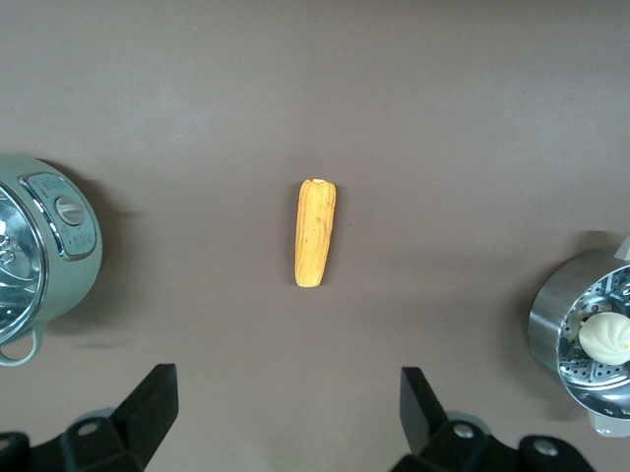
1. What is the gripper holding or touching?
The gripper isn't holding or touching anything.
2. Does point <594, 229> appear closer to the camera than the pot near <39, 260> in this picture?
No
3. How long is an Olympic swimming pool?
An Olympic swimming pool is 50 metres long.
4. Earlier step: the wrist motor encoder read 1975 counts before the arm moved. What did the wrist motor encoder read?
The wrist motor encoder read 1975 counts.
5. How far into the scene is the steamer bowl near <554, 310>, counting from the camera in cm? Round it.
53 cm
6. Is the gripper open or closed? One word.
Open
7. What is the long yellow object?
It is a piece of corn on the cob.
